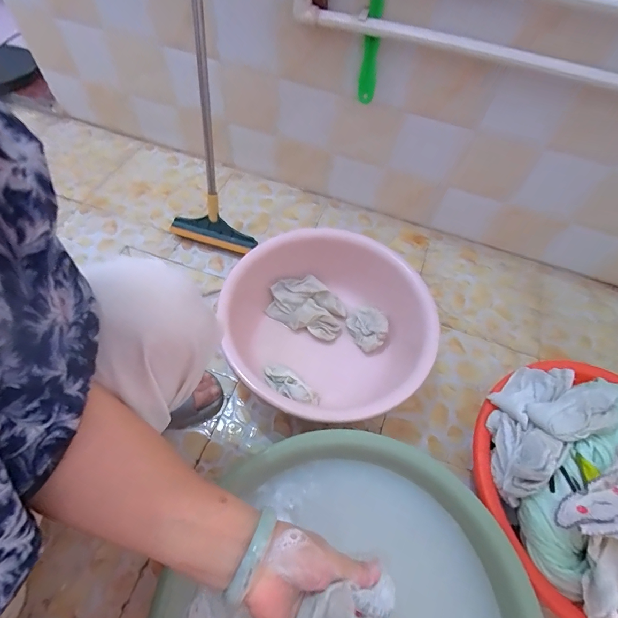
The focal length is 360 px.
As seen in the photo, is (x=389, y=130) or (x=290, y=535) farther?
(x=389, y=130)

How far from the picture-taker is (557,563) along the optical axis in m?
0.475

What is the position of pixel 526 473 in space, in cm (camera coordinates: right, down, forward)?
(29.3, 22.1, 49.0)

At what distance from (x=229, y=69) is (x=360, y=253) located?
518 millimetres

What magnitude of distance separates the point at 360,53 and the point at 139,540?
2.665ft

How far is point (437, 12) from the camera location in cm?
61.9

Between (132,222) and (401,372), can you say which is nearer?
(401,372)

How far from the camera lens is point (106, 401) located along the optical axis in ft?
0.985

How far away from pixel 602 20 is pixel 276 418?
0.857 metres

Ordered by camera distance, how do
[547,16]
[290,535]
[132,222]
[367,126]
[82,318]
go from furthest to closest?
[132,222] > [367,126] > [547,16] > [290,535] > [82,318]

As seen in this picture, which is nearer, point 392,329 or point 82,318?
point 82,318

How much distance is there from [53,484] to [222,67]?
2.870 ft

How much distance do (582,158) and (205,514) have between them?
962 mm

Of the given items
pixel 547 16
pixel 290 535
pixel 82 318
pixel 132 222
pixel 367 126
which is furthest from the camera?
pixel 132 222

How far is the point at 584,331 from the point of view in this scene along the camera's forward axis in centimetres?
86.9

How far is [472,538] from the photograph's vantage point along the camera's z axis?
491mm

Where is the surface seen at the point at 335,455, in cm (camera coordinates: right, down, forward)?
(4.0, 21.9, 54.6)

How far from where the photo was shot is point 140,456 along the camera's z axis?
0.984 ft

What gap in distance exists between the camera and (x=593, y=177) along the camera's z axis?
2.636 ft

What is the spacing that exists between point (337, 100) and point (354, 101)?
0.121 feet

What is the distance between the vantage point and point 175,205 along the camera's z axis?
38.10 inches

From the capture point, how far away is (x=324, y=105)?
80.9 centimetres

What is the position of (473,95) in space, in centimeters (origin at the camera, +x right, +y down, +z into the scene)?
(32.4, -42.0, 71.8)
